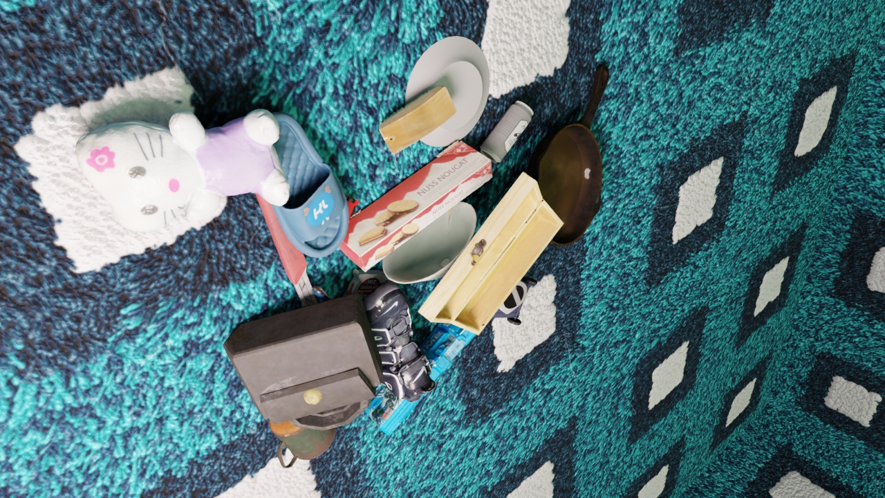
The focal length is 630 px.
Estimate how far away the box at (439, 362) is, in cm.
120.5
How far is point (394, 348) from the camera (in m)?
0.99
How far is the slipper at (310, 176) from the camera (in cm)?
83.6
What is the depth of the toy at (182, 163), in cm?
71.5
